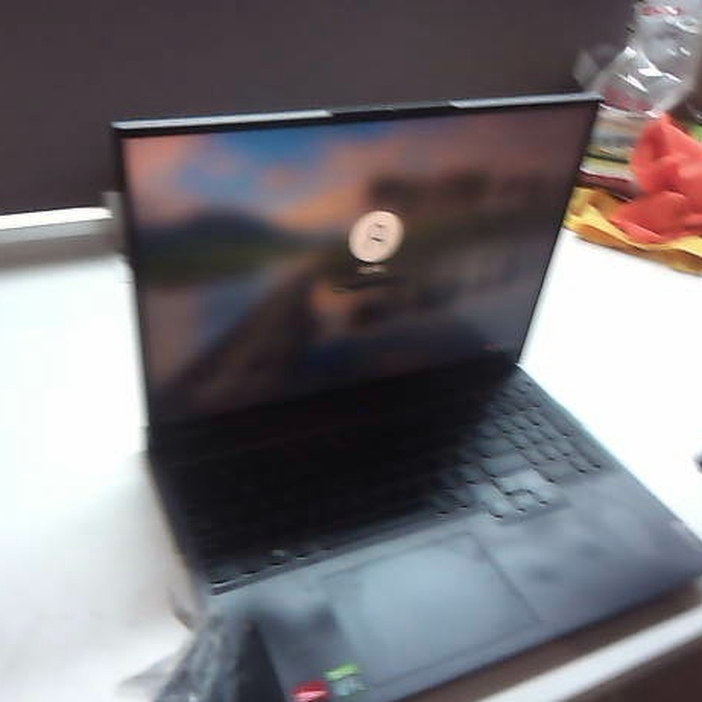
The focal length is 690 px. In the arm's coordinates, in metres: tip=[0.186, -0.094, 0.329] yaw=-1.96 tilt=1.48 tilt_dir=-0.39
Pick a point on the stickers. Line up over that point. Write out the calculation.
Stickers: pixel (328, 687)
Spot straight below the gripper: below the picture
Offset right in the picture: about 0.039 m
Offset up in the picture: about 0.167 m
Picture right, in the arm's axes = (cos(yaw), sin(yaw)) = (cos(-1.96), sin(-1.96)) = (-0.379, -0.925)
Picture up, in the arm's axes = (-sin(yaw), cos(yaw)) = (0.925, -0.379)
Move = offset right * picture right + offset up * picture up = 0.039 * (-0.379, -0.925) + 0.167 * (0.925, -0.379) = (0.140, -0.099) m
Target = tip + move = (0.186, -0.094) + (0.140, -0.099) = (0.326, -0.193) m
Distance to move = sqrt(0.140^2 + (-0.099)^2) = 0.171 m
Already lined up (within 0.02 m)? 0.171 >= 0.02, so no
